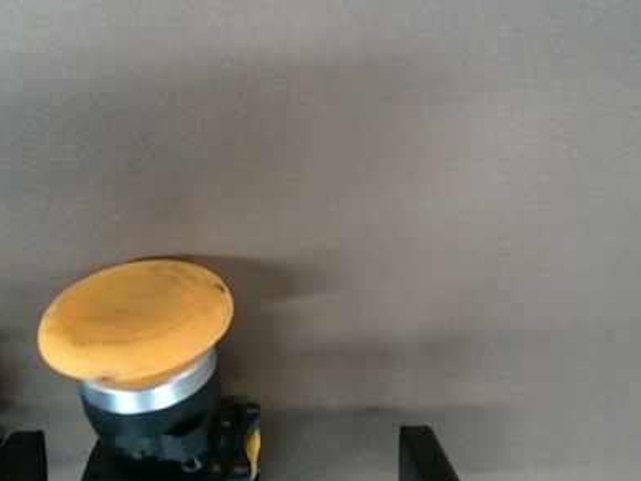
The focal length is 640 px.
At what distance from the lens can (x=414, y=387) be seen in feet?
0.51

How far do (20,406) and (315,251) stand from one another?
8.9 centimetres

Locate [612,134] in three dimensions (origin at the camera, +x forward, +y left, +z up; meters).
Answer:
(0.132, -0.058, 0.021)

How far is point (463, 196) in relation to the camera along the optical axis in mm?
137

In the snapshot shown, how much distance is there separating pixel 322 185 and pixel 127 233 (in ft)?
0.15

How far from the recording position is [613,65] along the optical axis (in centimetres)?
12.6

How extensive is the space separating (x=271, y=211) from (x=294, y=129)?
1.9cm

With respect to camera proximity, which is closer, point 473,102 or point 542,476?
point 473,102

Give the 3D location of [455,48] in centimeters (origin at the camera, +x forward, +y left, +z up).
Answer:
(12.5, -2.6, 3.8)

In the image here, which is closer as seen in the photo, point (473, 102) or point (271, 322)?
point (473, 102)

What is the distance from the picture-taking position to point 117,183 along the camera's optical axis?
0.14 m

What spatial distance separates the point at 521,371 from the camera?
0.15m

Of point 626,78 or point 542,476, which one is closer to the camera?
point 626,78

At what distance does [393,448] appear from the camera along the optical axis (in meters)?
0.16

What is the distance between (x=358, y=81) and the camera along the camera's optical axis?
12.8cm

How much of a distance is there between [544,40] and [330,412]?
0.10 metres

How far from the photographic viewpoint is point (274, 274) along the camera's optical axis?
0.477ft

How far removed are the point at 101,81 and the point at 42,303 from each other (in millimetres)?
57

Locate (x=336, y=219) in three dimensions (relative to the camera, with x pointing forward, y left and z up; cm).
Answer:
(14.0, -0.3, 0.5)

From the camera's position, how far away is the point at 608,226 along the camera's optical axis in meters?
0.14

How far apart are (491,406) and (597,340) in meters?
0.03
